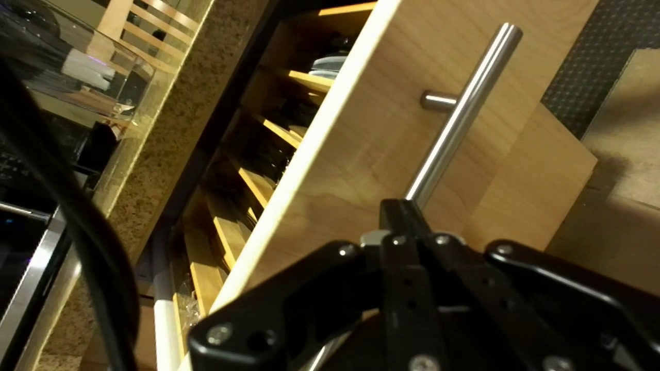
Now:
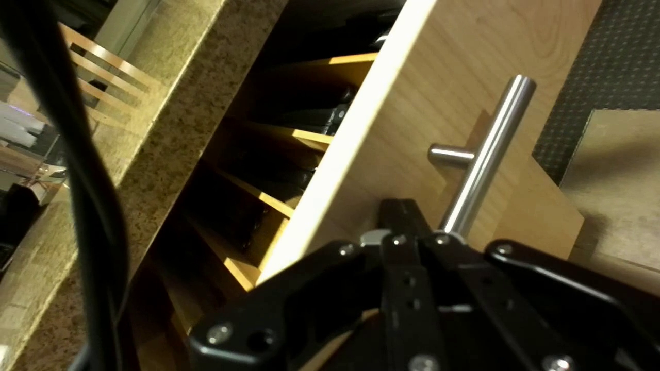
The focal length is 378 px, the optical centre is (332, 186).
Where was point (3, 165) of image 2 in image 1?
[86, 106]
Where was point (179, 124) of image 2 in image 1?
[199, 67]
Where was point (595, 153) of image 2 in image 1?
[629, 95]
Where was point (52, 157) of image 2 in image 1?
[123, 99]
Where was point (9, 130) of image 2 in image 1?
[89, 77]
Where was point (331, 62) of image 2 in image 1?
[319, 14]
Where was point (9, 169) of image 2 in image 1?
[91, 109]
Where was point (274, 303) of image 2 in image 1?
on the gripper
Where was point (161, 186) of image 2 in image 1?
[189, 113]
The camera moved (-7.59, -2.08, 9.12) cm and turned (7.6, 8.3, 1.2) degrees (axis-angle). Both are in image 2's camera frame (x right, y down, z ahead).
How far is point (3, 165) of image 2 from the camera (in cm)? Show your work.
In image 1: (86, 106)
Lens distortion: small
Without the rotation = (86, 106) rotated by (-7.6, -8.3, -1.2) degrees = (4, 157)
Shift in y = 157 - 165 = -8 px, too small to triangulate
Depth ~ 57.5 cm
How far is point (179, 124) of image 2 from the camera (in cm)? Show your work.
In image 1: (199, 67)
Lens distortion: small
Without the rotation = (199, 67) rotated by (-7.6, -8.3, -1.2) degrees = (137, 118)
Shift in x = 137 - 179 = -42 px
Pixels from centre = 137 - 332 = -195 px
Depth = (focal length * move right - pixels from centre * move ahead) / shift = (378 * (-7.59) - (-195) * 9.12) / (-42) = (-2869.02 - (-1778.4)) / (-42) = -1090.62 / (-42) = 26.0 cm
